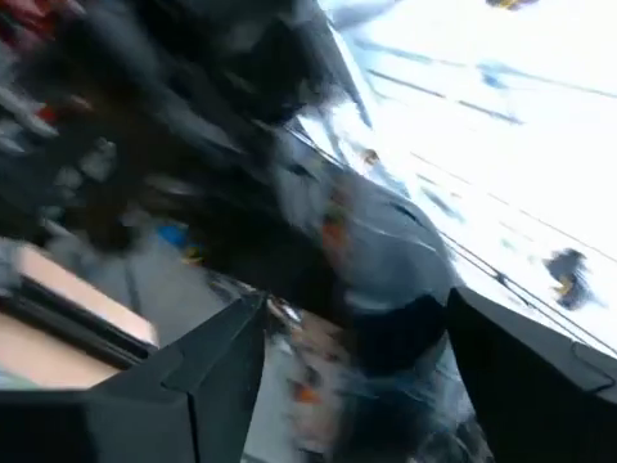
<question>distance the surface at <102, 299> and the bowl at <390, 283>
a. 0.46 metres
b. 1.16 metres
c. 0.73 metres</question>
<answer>c. 0.73 metres</answer>
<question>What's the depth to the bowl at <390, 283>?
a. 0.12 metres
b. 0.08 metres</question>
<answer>a. 0.12 metres</answer>
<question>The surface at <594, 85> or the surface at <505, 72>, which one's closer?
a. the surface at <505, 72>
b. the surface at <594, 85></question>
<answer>b. the surface at <594, 85></answer>
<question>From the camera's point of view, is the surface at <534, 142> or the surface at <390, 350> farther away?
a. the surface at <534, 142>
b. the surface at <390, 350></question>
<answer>a. the surface at <534, 142></answer>
